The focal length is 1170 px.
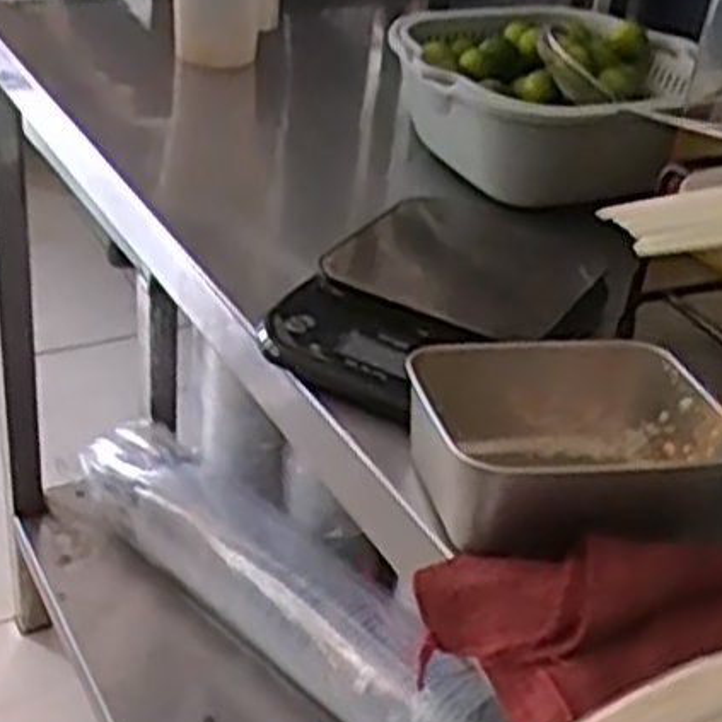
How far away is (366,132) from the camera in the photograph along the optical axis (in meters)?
1.46

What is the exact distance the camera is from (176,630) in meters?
1.23

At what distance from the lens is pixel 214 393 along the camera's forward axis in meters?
1.31

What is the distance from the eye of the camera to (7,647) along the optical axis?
139.4cm

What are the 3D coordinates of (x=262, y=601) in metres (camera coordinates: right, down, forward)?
(-0.099, 0.241, 1.163)

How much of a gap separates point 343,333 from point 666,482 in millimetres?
192

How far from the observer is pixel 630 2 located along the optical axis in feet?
4.91

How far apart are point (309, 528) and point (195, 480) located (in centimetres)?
16.1

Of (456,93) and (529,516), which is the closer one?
(529,516)

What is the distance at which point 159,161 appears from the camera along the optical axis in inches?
39.80

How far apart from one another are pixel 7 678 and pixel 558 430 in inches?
38.82

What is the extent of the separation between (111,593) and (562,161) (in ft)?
2.37

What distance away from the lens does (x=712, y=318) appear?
2.359 feet

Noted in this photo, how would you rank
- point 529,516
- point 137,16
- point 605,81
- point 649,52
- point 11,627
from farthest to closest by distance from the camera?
point 11,627 → point 137,16 → point 649,52 → point 605,81 → point 529,516

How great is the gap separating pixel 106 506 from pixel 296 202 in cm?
53.0

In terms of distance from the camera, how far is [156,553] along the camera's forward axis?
1244 mm

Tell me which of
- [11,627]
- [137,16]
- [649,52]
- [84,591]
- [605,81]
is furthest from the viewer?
[11,627]

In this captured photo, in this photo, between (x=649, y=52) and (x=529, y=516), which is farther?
(x=649, y=52)

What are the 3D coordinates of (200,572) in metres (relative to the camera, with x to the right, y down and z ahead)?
(-0.166, 0.219, 1.201)

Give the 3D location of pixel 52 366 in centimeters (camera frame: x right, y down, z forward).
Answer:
(-48.9, 0.8, 183.2)

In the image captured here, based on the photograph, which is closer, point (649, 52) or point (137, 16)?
point (649, 52)

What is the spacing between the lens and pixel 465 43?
88.2 centimetres
